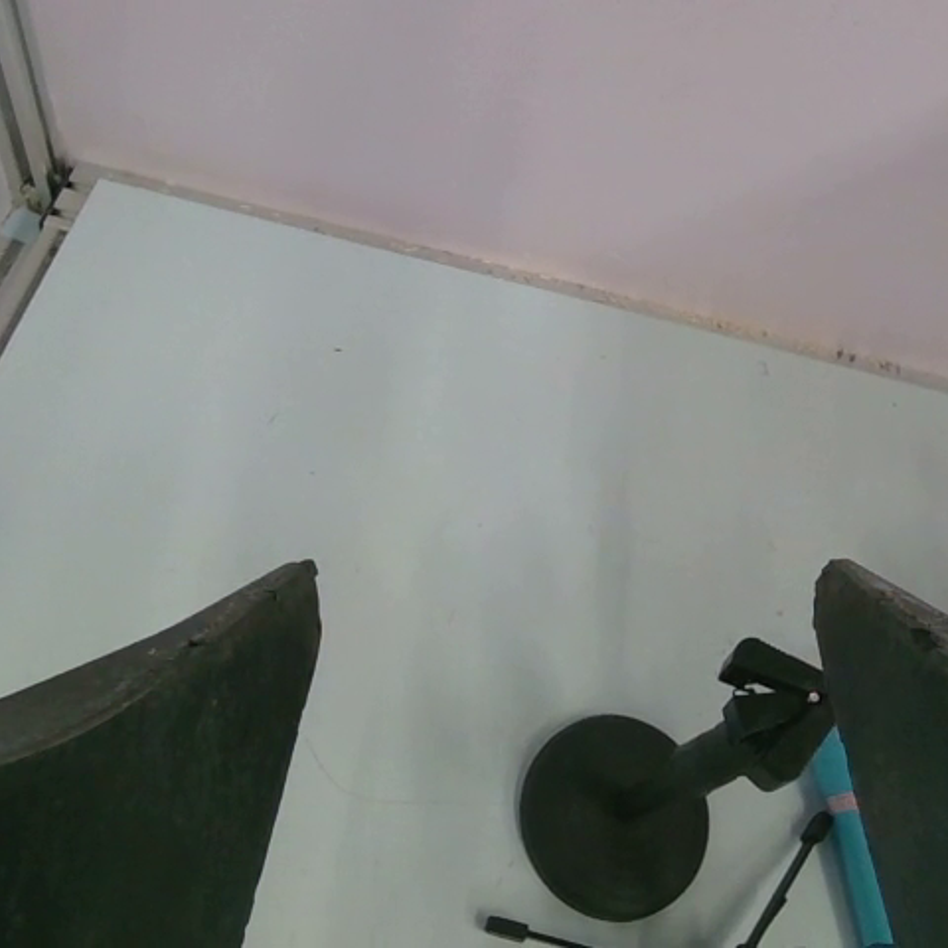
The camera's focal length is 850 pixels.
The axial distance from the jaws to the clip stand at <613, 810> is 79 millimeters.
To bring the tool in line with the clip stand at <613, 810>, nudge it right.
